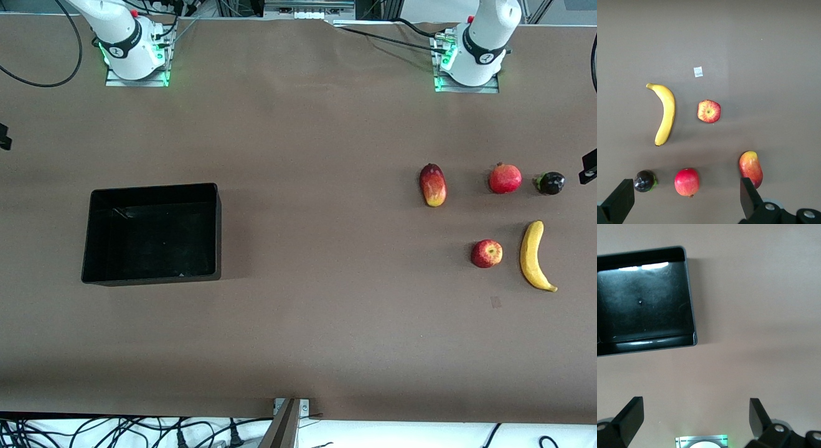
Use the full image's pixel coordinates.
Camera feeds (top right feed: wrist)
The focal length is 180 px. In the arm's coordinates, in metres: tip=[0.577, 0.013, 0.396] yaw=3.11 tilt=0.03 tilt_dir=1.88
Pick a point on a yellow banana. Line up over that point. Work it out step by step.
Yellow banana: pixel (664, 114)
Going straight down, the gripper lands at: (695, 119)
Error right in the picture ~ -0.091 m
Error up in the picture ~ 0.023 m
Picture right, in the arm's axes = (cos(yaw), sin(yaw)) = (cos(3.11), sin(3.11)) = (-1.000, 0.032)
Picture up, in the arm's axes = (-sin(yaw), cos(yaw)) = (-0.032, -1.000)
Move = error right * picture right + error up * picture up = -0.091 * (-1.000, 0.032) + 0.023 * (-0.032, -1.000) = (0.090, -0.026) m
New position = tip + move = (0.577, 0.013) + (0.090, -0.026) = (0.667, -0.013) m
Distance to move = sqrt(0.090**2 + (-0.026)**2) = 0.094 m
Lined up before moving (within 0.02 m)? 0.094 >= 0.02, so no
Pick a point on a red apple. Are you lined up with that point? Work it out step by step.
Red apple: pixel (708, 110)
Going straight down, the gripper lands at: (695, 119)
Error right in the picture ~ 0.038 m
Error up in the picture ~ 0.031 m
Picture right, in the arm's axes = (cos(yaw), sin(yaw)) = (cos(3.11), sin(3.11)) = (-1.000, 0.032)
Picture up, in the arm's axes = (-sin(yaw), cos(yaw)) = (-0.032, -1.000)
Move = error right * picture right + error up * picture up = 0.038 * (-1.000, 0.032) + 0.031 * (-0.032, -1.000) = (-0.039, -0.030) m
New position = tip + move = (0.577, 0.013) + (-0.039, -0.030) = (0.538, -0.017) m
Distance to move = sqrt((-0.039)**2 + (-0.030)**2) = 0.049 m
Lined up (within 0.02 m)? 0.049 >= 0.02, so no
